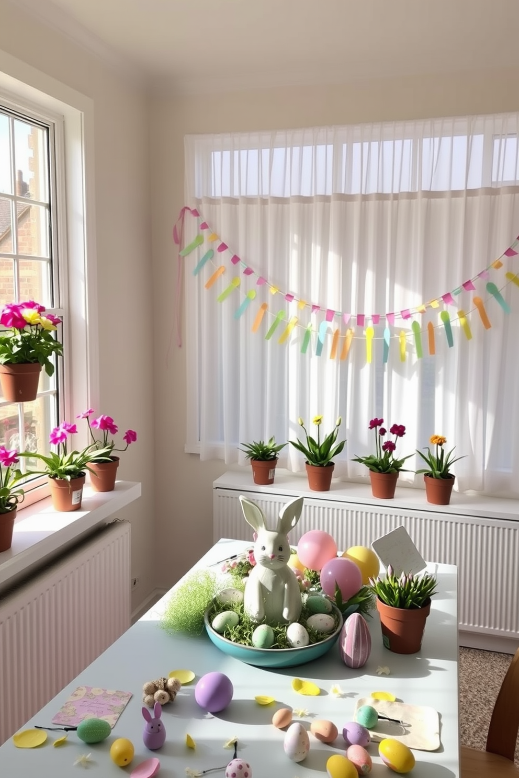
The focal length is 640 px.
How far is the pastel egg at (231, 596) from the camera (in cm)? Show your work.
Endpoints: (215, 596), (243, 596)
Physical size ≈ 7.3 cm
Size in pixels = 243 − 215 = 28 px
Depth = focal length × physical size / size in pixels = 640 × 7.3 / 28 = 166.9 cm
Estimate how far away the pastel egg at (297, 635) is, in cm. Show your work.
Endpoints: (297, 622), (297, 648)
Physical size ≈ 6.1 cm
Size in pixels = 648 − 622 = 26 px
Depth = focal length × physical size / size in pixels = 640 × 6.1 / 26 = 150.2 cm
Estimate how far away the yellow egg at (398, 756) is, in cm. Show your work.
Endpoints: (379, 756), (414, 756)
Physical size ≈ 6.5 cm
Size in pixels = 414 − 379 = 35 px
Depth = focal length × physical size / size in pixels = 640 × 6.5 / 35 = 118.9 cm
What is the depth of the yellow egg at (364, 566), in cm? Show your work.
Endpoints: (352, 546), (376, 578)
Physical size ≈ 11.6 cm
Size in pixels = √((376 − 352)² + (578 − 546)²) = 40 px
Depth = focal length × physical size / size in pixels = 640 × 11.6 / 40 = 185.6 cm
